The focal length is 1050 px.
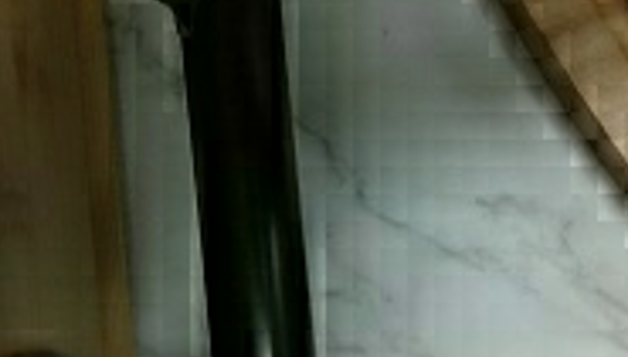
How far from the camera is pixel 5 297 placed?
0.659ft

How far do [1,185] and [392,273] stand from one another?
0.416 feet

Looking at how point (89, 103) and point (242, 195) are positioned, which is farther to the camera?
point (89, 103)

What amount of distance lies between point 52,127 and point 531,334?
14.2cm

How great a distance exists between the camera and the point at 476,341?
29.4 centimetres

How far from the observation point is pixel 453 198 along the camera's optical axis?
0.300m

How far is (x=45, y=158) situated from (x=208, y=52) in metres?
0.053

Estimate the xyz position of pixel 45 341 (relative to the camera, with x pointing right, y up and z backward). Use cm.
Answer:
(-5.8, -3.5, -22.3)

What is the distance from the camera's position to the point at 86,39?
28.6 centimetres

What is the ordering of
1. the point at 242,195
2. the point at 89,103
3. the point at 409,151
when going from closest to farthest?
the point at 242,195
the point at 89,103
the point at 409,151

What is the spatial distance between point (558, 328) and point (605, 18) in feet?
0.276

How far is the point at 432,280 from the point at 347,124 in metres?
0.051

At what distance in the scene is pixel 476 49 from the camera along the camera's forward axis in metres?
0.303

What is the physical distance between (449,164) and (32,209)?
0.125 meters

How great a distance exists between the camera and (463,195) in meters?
0.299

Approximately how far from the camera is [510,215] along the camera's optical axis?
0.298 m

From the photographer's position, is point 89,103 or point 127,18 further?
point 127,18

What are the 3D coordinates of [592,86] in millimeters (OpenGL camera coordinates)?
(72, 24, -281)

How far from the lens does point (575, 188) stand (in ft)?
0.975

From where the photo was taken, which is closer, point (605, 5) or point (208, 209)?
point (208, 209)

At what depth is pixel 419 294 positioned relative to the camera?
0.297 m

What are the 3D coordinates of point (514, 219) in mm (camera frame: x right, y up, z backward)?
(56, -12, -298)

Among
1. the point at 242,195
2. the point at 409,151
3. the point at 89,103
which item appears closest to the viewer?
the point at 242,195
